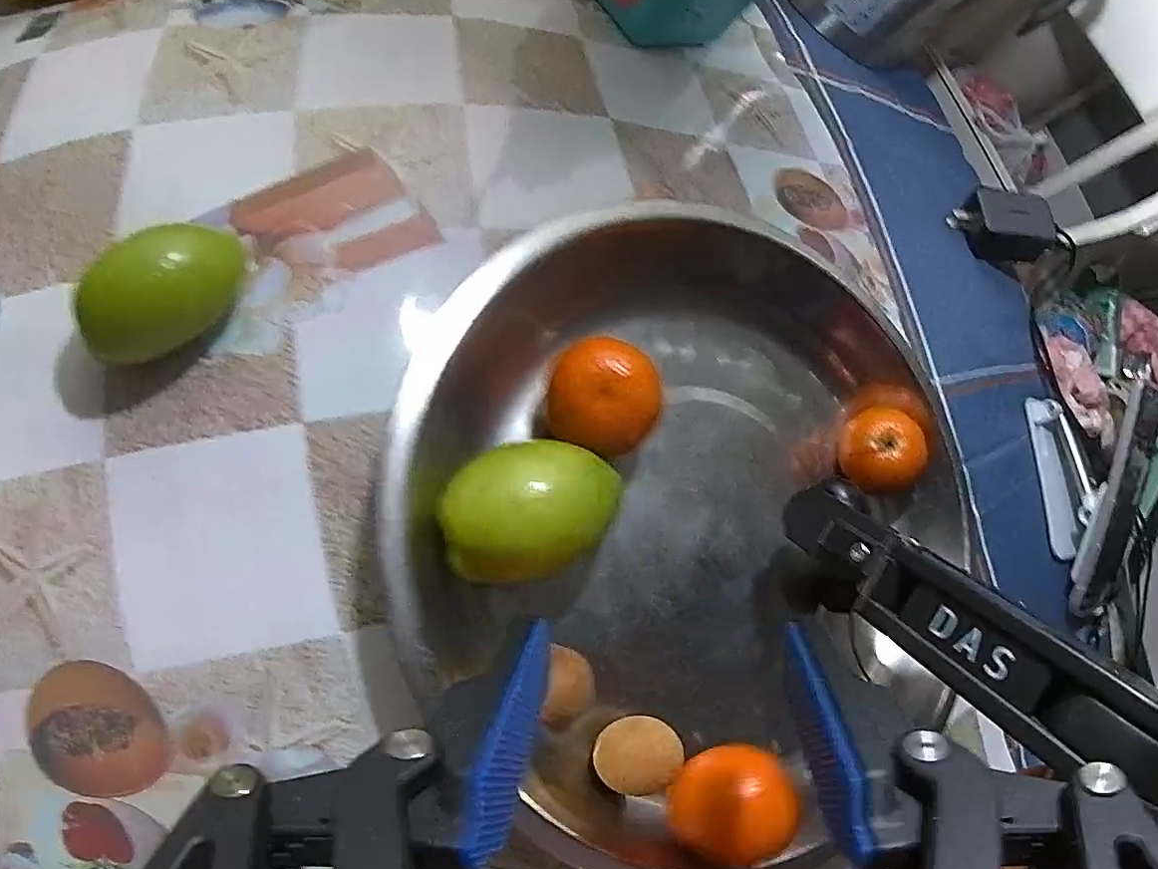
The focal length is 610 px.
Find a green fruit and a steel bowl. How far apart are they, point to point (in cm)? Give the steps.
Green fruit: pixel (531, 508), depth ≈ 15.3 cm
Steel bowl: pixel (412, 404), depth ≈ 14.5 cm
Gap across the image ≈ 4.0 cm
Depth gap = 15.3 - 14.5 = 0.8 cm
Total distance = √(gap across the image² + depth gap²) = √(4.0² + 0.8²) = 4.1 cm
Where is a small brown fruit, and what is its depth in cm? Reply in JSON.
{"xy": [638, 754], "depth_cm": 16.4}
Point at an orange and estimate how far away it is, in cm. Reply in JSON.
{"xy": [735, 802], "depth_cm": 14.9}
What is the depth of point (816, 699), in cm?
9.2
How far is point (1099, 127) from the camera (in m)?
0.59
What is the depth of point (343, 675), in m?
0.15
